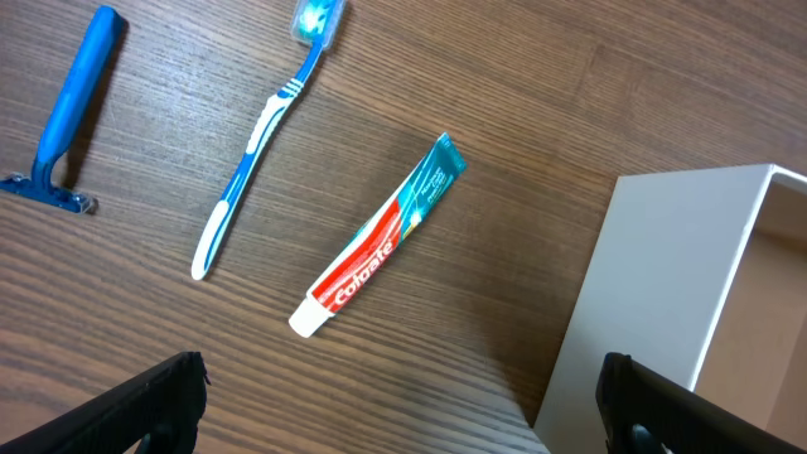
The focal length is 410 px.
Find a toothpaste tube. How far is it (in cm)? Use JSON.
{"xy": [405, 209], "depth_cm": 23.6}
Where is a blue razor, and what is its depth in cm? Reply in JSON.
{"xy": [34, 188], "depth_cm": 21.4}
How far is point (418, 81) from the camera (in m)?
0.25
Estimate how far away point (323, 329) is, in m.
0.25
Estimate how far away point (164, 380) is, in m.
0.08
